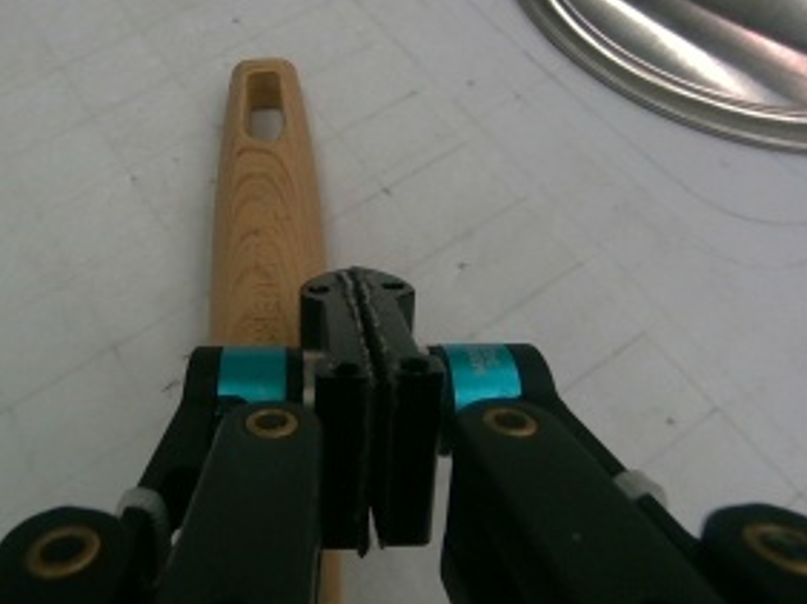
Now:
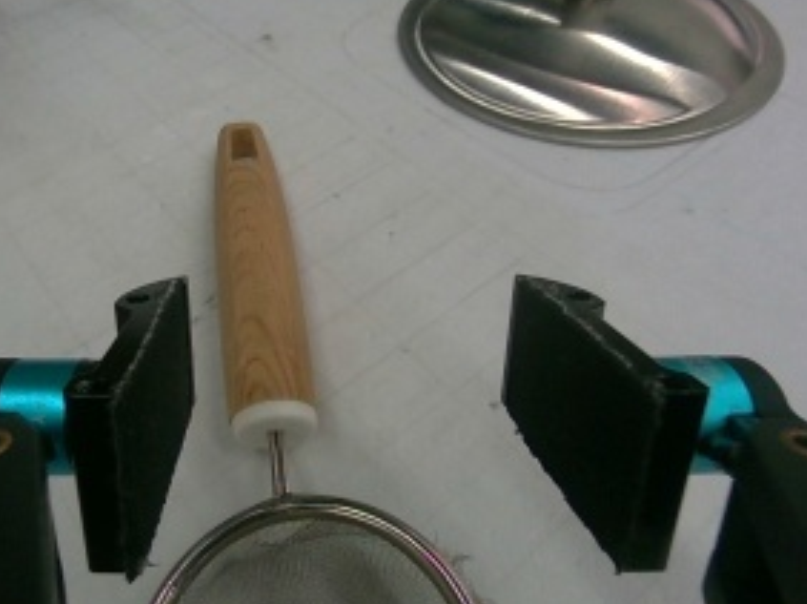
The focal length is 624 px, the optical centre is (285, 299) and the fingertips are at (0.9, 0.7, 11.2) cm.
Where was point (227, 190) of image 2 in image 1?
[235, 186]
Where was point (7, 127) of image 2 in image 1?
out of view
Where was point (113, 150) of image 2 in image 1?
[66, 75]
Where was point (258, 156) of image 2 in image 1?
[286, 119]
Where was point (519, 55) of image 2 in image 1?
out of view
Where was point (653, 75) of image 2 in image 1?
out of view
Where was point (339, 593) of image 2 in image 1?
out of view
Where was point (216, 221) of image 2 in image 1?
[213, 225]
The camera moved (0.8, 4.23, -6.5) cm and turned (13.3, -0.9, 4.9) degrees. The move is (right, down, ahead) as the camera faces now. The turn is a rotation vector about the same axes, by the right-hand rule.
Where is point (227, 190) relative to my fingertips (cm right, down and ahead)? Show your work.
Match in image 1: (235, 186)
Lens distortion: small
With the camera's turn undone = (235, 186) rotated by (-13.3, 0.9, -4.9) degrees = (242, 336)
Disparity in y = 336 - 190 = 146 px
Pixels from centre = 336 - 299 = 37 px
Depth = (focal length * move down - pixels from centre * move ahead) / disparity = (624 * 4.23 - 37 * (-6.5)) / 146 = (2639.52 - (-240.5)) / 146 = 2880.02 / 146 = 19.7 cm
Right of the camera = (x - centre x) * depth / focal length = (227 - 285) * 19.7 / 624 = -1.8 cm
Down from the camera = (y - centre y) * depth / focal length = (190 - 299) * 19.7 / 624 = -3.4 cm
From the fingertips = (right, down, depth) - fingertips = (-1.8, -3.4, 19.7) - (0.9, 0.7, 11.2) = (-2.7, -4.1, 8.5) cm
Would the fingertips close on that exact spot? no
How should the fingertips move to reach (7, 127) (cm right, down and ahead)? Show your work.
Match in image 1: out of view, so can't triangulate
Estimated depth ≈ 25.4 cm
Right of the camera = (x - centre x) * depth / focal length = (7 - 285) * 25.4 / 624 = -11.3 cm
Down from the camera = (y - centre y) * depth / focal length = (127 - 299) * 25.4 / 624 = -7.0 cm
From the fingertips = (right, down, depth) - fingertips = (-11.3, -7.0, 25.4) - (0.9, 0.7, 11.2) = (-12.2, -7.7, 14.2) cm
Would the fingertips close on that exact spot? no
